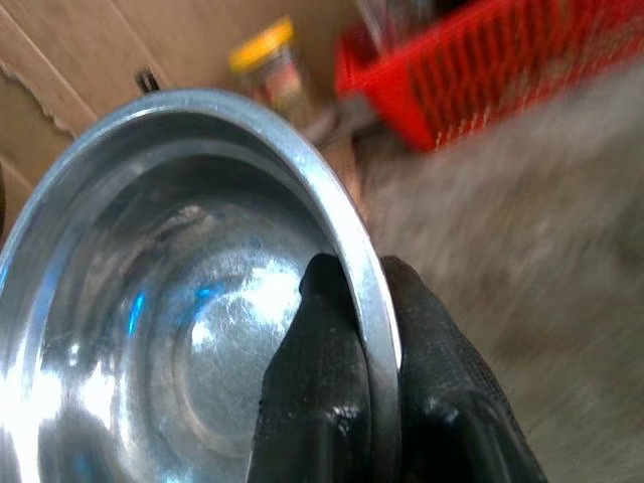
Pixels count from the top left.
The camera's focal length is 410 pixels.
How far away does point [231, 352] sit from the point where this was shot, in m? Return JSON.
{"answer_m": 0.13}
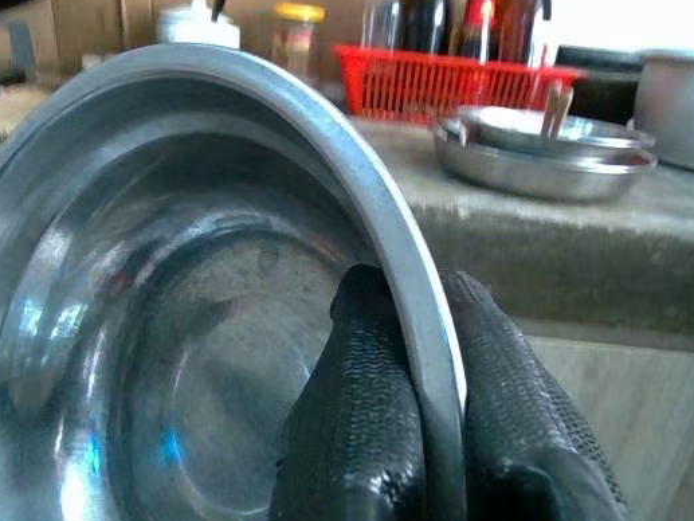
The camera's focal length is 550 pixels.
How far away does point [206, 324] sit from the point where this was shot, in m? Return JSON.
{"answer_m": 0.15}
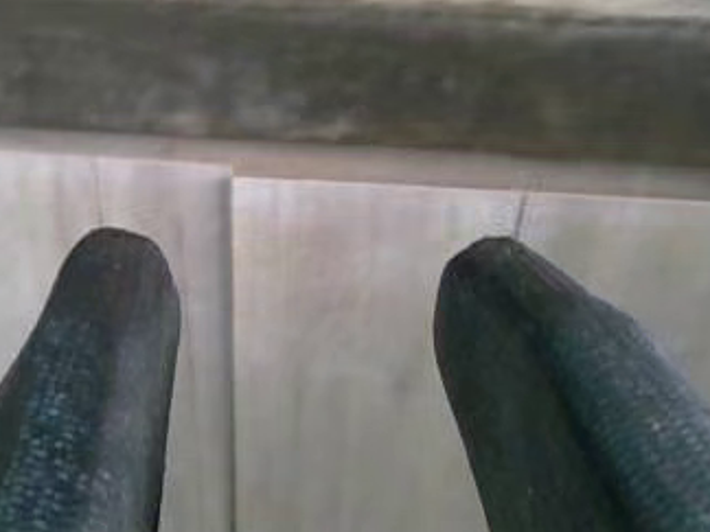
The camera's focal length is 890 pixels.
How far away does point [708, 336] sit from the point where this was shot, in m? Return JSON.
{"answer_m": 0.51}
